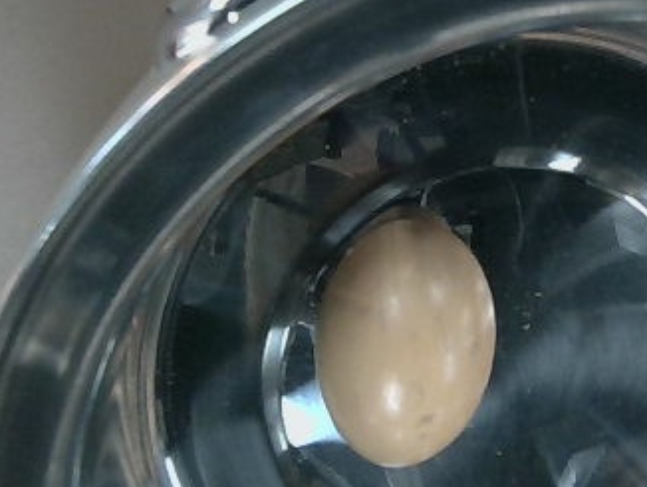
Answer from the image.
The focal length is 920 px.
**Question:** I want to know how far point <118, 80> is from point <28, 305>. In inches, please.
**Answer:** 5.3 inches

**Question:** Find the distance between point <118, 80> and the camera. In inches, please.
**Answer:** 10.7 inches

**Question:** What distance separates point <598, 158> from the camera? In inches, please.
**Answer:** 9.7 inches

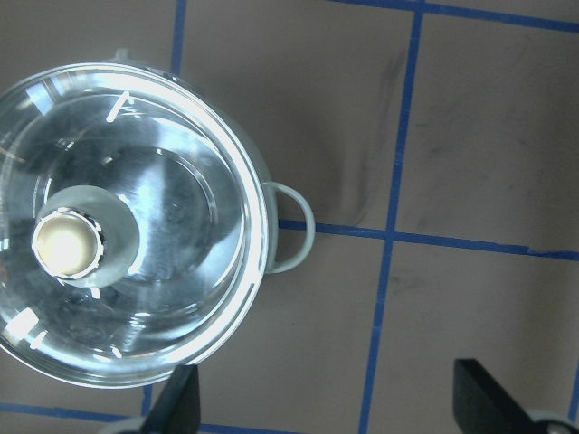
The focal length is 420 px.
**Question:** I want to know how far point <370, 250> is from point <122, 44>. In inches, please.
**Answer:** 13.2 inches

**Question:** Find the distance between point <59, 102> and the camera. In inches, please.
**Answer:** 12.5 inches

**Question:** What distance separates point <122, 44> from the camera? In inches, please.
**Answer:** 16.8 inches

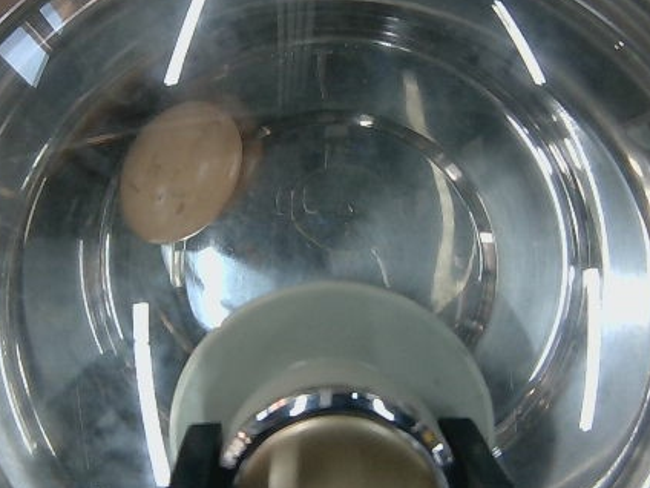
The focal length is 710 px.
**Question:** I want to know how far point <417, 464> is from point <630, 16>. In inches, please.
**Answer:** 4.9 inches

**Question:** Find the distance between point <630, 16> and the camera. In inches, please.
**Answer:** 7.1 inches

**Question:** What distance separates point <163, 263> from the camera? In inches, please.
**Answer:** 11.0 inches

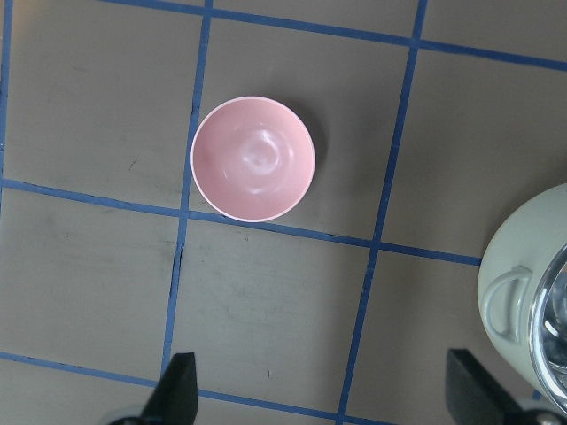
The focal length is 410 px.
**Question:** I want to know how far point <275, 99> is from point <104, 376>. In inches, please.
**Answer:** 16.9 inches

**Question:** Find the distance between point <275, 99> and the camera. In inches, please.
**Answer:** 18.9 inches

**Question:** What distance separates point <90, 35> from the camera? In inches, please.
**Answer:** 18.9 inches

